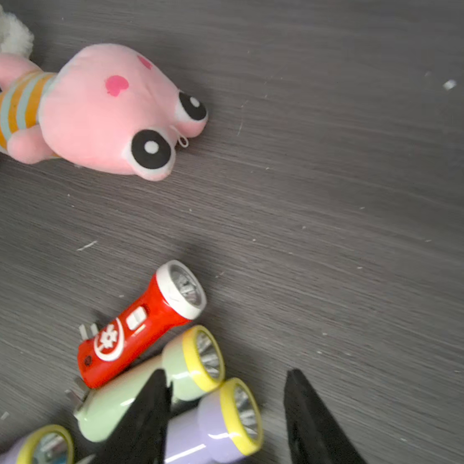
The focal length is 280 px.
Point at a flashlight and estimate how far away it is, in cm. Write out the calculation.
Pixel: (170, 304)
Edges: (78, 365), (196, 279)
Apparent size = √((196 - 78)² + (365 - 279)²) = 146 px
True size ≈ 12.0 cm
Distance = focal length · true size / apparent size = 280 · 12.0 / 146 = 23.0 cm
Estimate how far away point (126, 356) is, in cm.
22.8
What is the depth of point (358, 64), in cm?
25.6
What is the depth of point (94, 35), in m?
0.323
